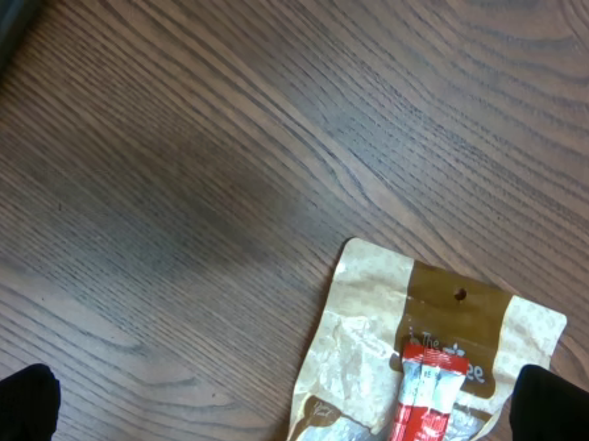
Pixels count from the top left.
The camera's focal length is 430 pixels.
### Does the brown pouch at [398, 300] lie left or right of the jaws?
Right.

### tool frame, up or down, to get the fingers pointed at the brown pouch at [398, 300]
Down.

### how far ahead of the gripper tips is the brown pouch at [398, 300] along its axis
~13.8 cm.

